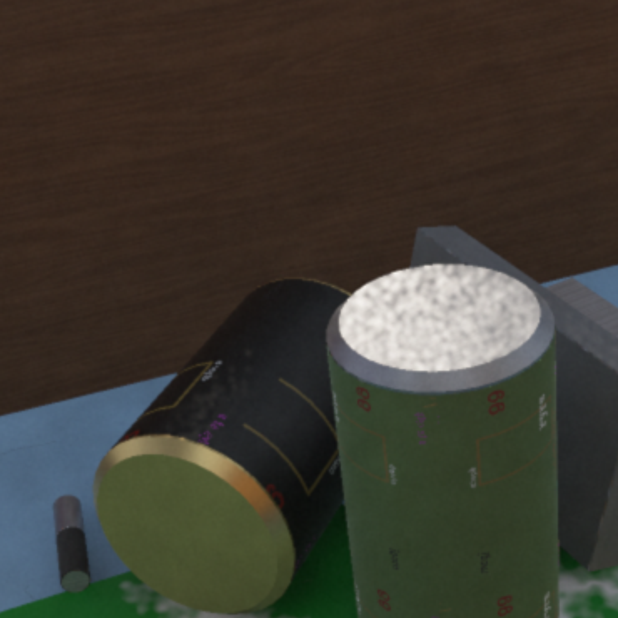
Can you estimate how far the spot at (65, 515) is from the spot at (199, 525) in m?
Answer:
0.084 m.
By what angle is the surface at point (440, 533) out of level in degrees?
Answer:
90°.
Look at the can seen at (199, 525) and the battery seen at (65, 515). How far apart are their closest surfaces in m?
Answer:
0.017 m.
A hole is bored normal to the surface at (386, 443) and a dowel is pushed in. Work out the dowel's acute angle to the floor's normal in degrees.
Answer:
90°.
